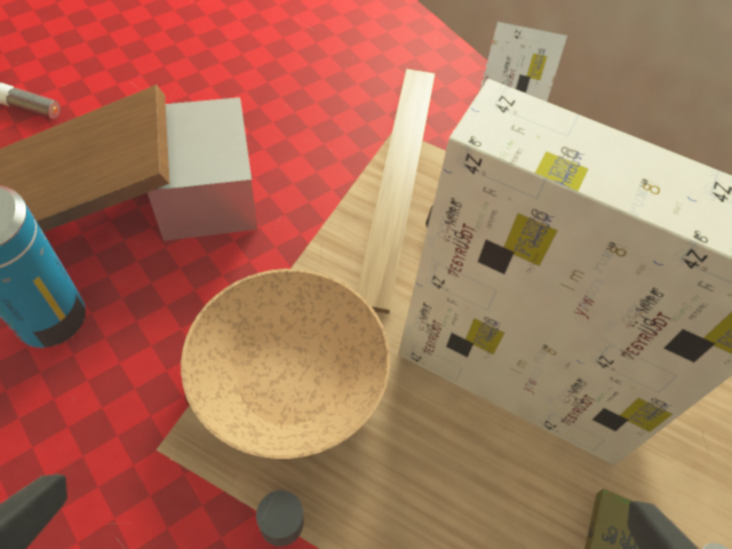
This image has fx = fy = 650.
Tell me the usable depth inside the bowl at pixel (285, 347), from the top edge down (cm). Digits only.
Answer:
3.6
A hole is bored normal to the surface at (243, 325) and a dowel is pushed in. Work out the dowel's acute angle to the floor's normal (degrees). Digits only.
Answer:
41
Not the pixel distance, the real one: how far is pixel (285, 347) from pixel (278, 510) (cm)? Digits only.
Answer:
12.8
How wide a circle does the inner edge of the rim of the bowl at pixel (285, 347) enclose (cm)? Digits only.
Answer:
14.2
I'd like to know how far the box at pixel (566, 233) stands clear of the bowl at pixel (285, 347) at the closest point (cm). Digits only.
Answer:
1.3
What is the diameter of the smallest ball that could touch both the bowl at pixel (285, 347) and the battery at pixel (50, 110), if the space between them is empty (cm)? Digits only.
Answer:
27.8
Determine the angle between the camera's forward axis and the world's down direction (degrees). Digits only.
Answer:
33
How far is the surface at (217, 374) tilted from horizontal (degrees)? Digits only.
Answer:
41
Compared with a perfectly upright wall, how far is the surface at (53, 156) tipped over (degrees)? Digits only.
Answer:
69
